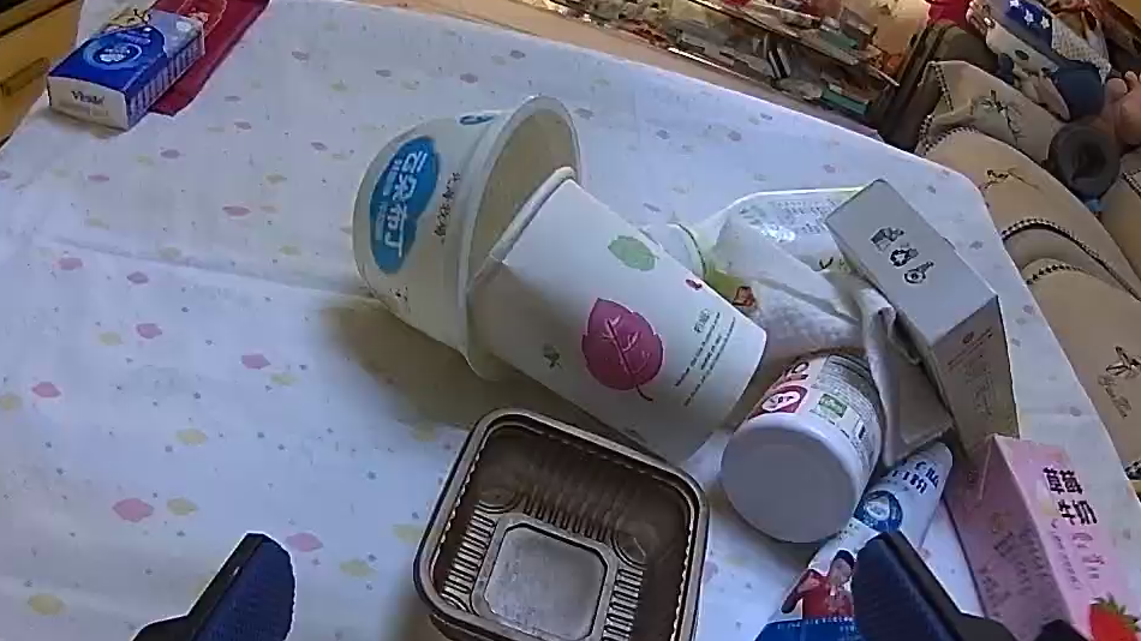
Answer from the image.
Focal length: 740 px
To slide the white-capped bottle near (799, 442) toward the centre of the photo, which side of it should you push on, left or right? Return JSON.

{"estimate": "right"}

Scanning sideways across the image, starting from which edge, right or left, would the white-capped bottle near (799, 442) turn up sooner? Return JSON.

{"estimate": "right"}

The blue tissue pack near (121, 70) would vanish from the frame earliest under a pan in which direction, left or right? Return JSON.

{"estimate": "right"}

